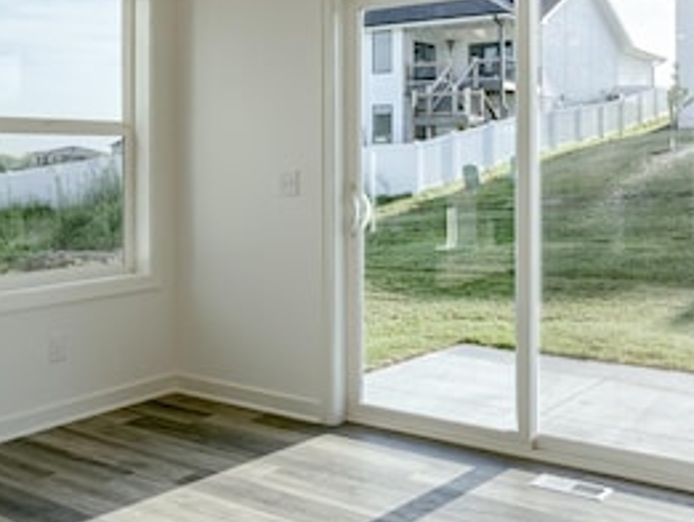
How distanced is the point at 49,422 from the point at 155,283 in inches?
33.1

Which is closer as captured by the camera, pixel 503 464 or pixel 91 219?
pixel 503 464

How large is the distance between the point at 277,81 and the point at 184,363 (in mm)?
1623

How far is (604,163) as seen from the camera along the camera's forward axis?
3381 mm

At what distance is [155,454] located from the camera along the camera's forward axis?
151 inches

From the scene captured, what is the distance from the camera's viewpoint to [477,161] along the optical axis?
3.73 meters

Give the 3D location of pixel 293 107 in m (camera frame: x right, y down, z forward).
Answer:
(-0.25, -0.75, 4.15)

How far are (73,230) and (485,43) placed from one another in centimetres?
223

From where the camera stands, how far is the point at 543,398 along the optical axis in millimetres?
3646

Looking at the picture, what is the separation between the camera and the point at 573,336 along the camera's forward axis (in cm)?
355

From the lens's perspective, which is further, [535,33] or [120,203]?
[120,203]

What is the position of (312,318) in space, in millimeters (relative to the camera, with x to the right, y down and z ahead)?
(-156, 261, 4213)

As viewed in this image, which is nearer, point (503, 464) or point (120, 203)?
point (503, 464)

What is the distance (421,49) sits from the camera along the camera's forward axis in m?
3.85

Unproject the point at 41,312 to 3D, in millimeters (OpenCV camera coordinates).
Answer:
(-1410, 223, 4170)

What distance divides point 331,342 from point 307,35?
1.46 metres

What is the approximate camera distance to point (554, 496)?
3236 mm

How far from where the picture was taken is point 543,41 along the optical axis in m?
3.49

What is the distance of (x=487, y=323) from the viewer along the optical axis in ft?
12.4

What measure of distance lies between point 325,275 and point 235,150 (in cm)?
83

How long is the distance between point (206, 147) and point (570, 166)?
1.98 m
